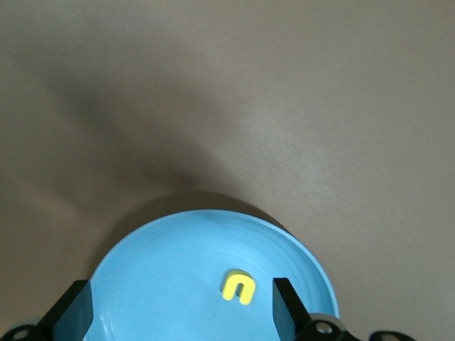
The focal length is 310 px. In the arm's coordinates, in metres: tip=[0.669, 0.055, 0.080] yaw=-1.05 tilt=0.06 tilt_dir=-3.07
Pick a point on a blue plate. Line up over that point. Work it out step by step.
Blue plate: pixel (162, 308)
Going straight down, the gripper lands at: (190, 233)
Error right in the image ≈ -0.025 m
Error up in the image ≈ -0.066 m
Image right, in the arm's axes = (cos(yaw), sin(yaw)) = (cos(-1.05), sin(-1.05)) = (0.498, -0.867)
Image up, in the arm's axes = (-sin(yaw), cos(yaw)) = (0.867, 0.498)
Move = error right * image right + error up * image up = -0.025 * (0.498, -0.867) + (-0.066) * (0.867, 0.498) = (-0.070, -0.011) m
New position = tip + move = (0.669, 0.055) + (-0.070, -0.011) = (0.599, 0.044) m
Distance to move = sqrt((-0.070)^2 + (-0.011)^2) = 0.071 m
Lined up before moving (within 0.02 m)? 0.071 >= 0.02, so no
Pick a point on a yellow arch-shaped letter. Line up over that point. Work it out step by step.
Yellow arch-shaped letter: pixel (237, 277)
Going straight down, the gripper lands at: (190, 233)
Error right in the image ≈ 0.036 m
Error up in the image ≈ -0.037 m
Image right, in the arm's axes = (cos(yaw), sin(yaw)) = (cos(-1.05), sin(-1.05)) = (0.498, -0.867)
Image up, in the arm's axes = (-sin(yaw), cos(yaw)) = (0.867, 0.498)
Move = error right * image right + error up * image up = 0.036 * (0.498, -0.867) + (-0.037) * (0.867, 0.498) = (-0.014, -0.050) m
New position = tip + move = (0.669, 0.055) + (-0.014, -0.050) = (0.655, 0.005) m
Distance to move = sqrt((-0.014)^2 + (-0.050)^2) = 0.052 m
Lined up before moving (within 0.02 m)? 0.052 >= 0.02, so no
